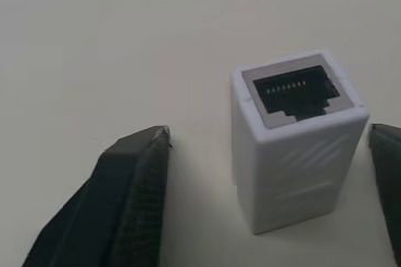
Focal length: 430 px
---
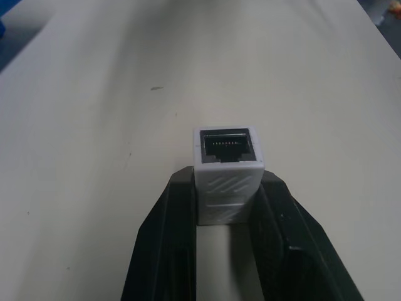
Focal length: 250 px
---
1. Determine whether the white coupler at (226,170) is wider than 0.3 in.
yep
